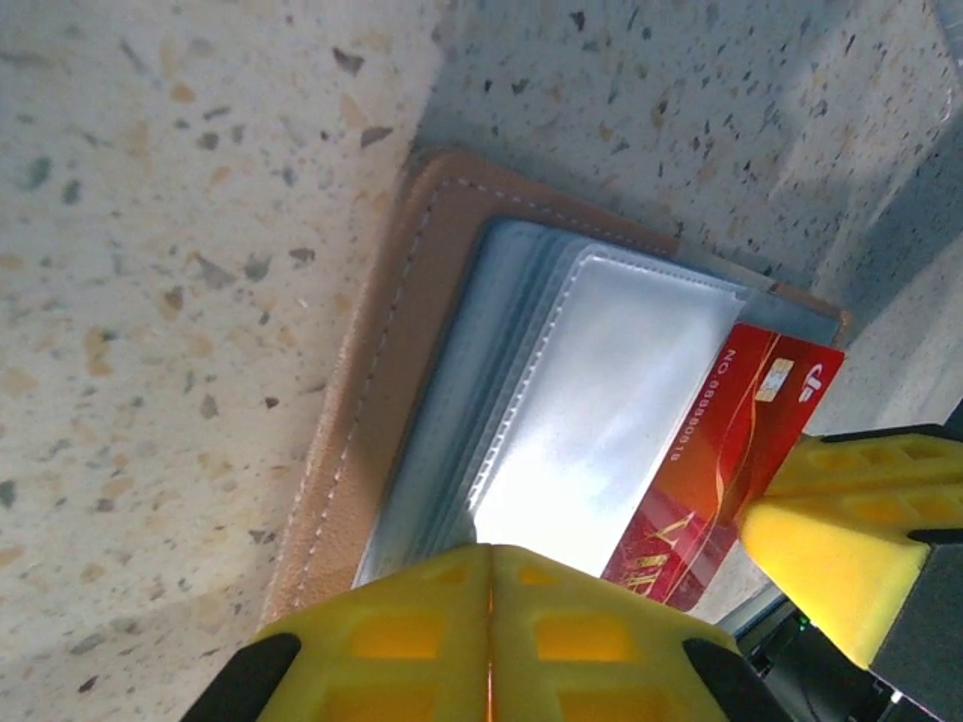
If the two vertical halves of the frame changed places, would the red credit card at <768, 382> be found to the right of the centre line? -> No
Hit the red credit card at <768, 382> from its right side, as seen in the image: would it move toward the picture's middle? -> Yes
